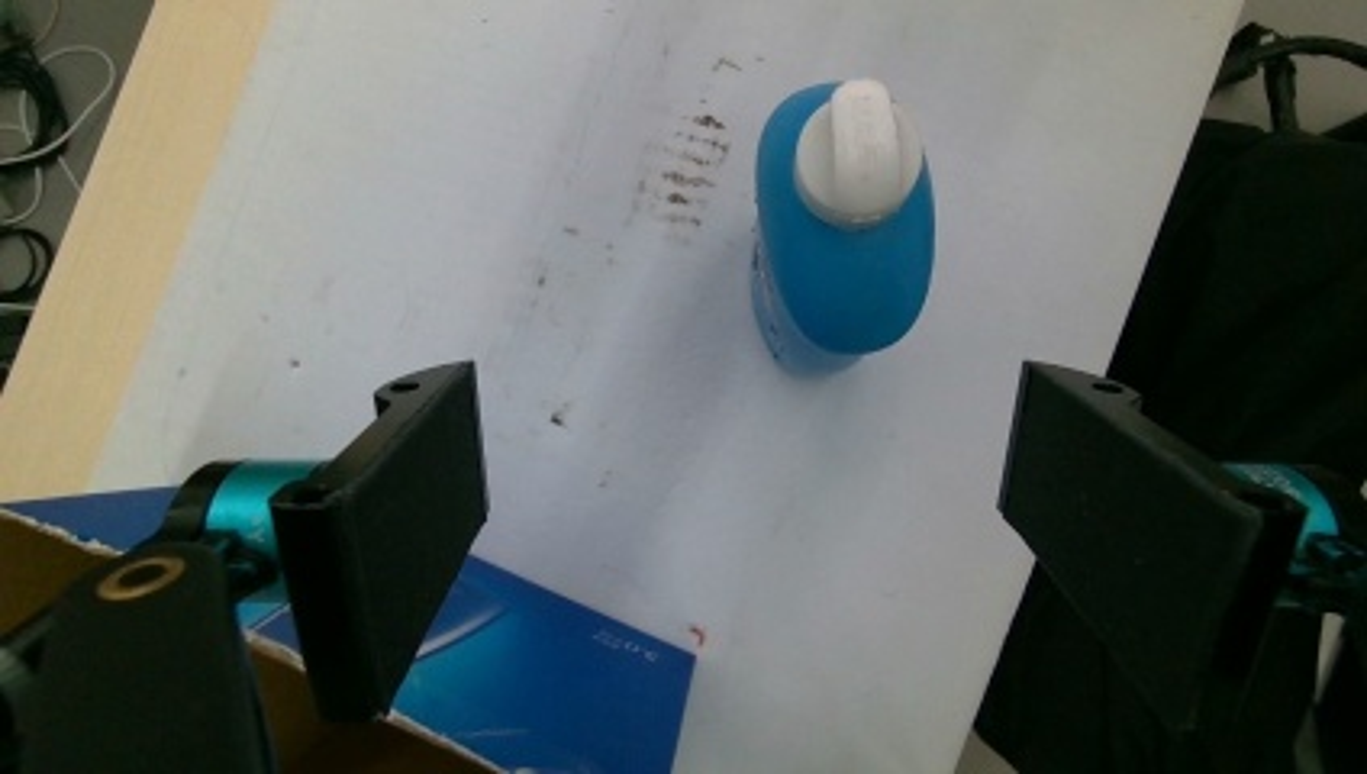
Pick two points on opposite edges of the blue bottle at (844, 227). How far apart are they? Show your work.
Actual span: about 5.1 cm
Edges: (759, 227), (933, 227)
Span in pixels = 933 - 759 = 174 px
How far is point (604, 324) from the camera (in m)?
0.378
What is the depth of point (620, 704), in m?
0.276
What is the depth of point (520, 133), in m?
0.387
